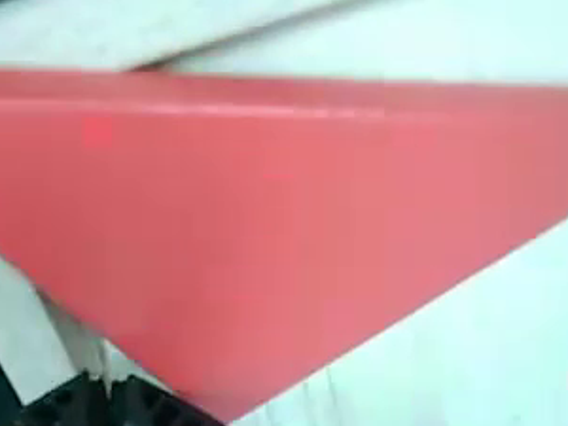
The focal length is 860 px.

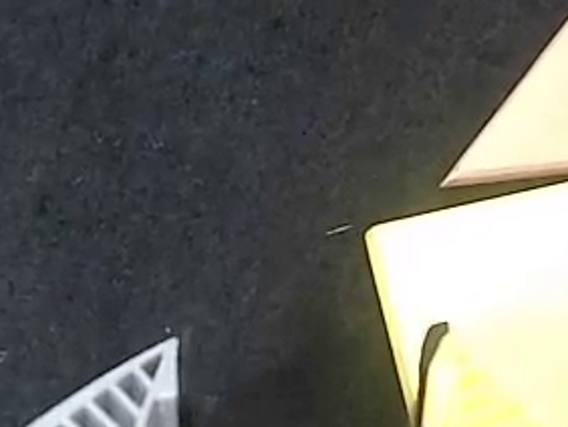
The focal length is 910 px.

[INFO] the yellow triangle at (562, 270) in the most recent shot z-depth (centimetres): 15.1
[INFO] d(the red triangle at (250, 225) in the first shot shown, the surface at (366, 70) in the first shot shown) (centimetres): 2.3
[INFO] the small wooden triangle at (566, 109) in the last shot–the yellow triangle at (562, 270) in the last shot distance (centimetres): 3.0
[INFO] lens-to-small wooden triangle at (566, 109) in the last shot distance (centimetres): 16.3
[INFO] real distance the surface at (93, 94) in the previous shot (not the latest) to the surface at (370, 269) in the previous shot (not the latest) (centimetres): 4.3
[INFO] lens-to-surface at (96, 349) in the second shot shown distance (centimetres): 14.8
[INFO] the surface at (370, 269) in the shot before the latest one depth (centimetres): 11.7
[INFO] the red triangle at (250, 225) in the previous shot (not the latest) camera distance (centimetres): 11.1
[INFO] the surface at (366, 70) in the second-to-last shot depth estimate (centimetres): 10.8
